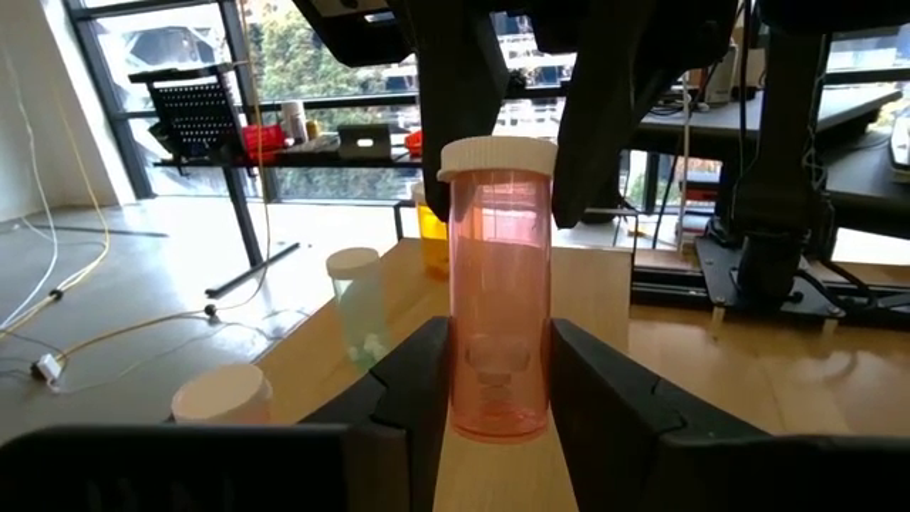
Measure the pink bottle for me, longest side. (Unit: cm)
6.5 centimetres
